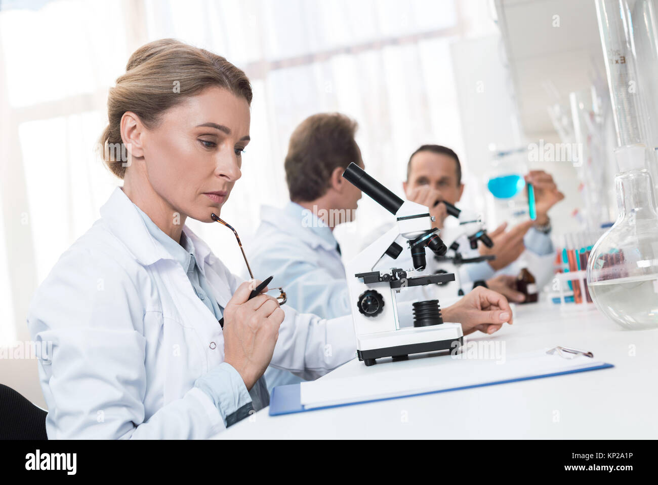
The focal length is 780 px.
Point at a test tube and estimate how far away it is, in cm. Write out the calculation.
Location: (573, 268)
Opposite edges: (569, 234), (578, 302)
Size in the image = sqrt((578 - 569)^2 + (302 - 234)^2) = 69 px
Actual size: about 13.1 cm
Depth = focal length * actual size / size in the image = 780 * 13.1 / 69 = 148.1 cm
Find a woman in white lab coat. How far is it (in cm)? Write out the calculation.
Location: (172, 273)
Opposite edges: (169, 435), (179, 43)
Size in the image = sqrt((179 - 169)^2 + (435 - 43)^2) = 392 px
Actual size: about 51.3 cm
Depth = focal length * actual size / size in the image = 780 * 51.3 / 392 = 102.1 cm
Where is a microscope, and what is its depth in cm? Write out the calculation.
Location: (394, 281)
Opposite edges: (376, 180), (404, 358)
Size in the image = sqrt((404 - 376)^2 + (358 - 180)^2) = 180 px
Actual size: about 23.5 cm
Depth = focal length * actual size / size in the image = 780 * 23.5 / 180 = 101.8 cm
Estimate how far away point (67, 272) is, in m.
0.930
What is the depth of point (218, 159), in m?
1.096
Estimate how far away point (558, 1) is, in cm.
140.2
